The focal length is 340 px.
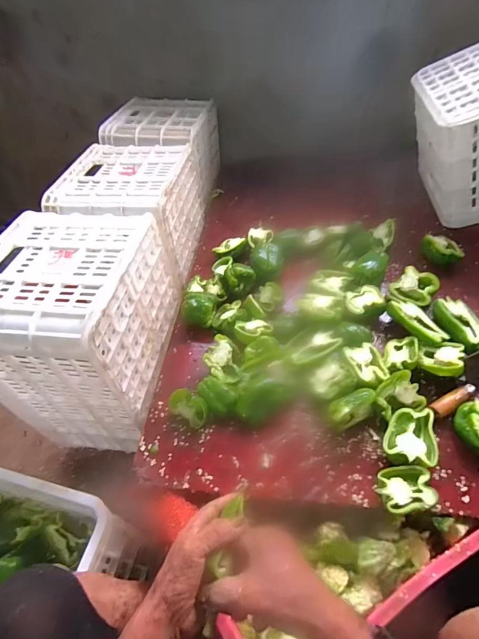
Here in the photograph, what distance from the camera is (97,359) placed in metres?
0.55

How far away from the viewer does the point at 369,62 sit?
3.639 feet

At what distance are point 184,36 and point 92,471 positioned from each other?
1405mm

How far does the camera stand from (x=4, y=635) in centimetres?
30.6

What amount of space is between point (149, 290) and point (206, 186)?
580 mm

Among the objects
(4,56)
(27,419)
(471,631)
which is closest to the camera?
(471,631)

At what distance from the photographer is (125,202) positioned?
30.55 inches

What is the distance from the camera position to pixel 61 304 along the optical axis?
1.818 feet

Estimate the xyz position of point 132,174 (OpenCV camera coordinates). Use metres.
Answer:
(-0.269, -0.366, 0.859)

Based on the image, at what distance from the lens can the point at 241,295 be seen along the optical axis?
0.82 m

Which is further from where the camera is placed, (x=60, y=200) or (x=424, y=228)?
(x=424, y=228)

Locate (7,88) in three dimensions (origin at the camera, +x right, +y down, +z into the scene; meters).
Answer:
(-0.823, -0.820, 1.205)

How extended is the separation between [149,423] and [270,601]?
39.4 cm

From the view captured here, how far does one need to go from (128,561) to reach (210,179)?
3.611 ft

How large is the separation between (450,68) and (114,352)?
1.04 metres

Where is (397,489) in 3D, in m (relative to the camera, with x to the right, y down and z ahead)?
(0.235, 0.253, 0.514)

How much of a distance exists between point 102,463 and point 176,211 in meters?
0.66

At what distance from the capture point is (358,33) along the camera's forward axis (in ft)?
3.52

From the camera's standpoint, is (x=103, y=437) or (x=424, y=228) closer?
(x=103, y=437)

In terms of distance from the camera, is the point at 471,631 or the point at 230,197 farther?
the point at 230,197

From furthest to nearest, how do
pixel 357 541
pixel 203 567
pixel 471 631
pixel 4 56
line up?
pixel 4 56, pixel 357 541, pixel 471 631, pixel 203 567

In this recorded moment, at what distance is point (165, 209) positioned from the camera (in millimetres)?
771

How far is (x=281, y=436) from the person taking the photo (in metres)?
0.60
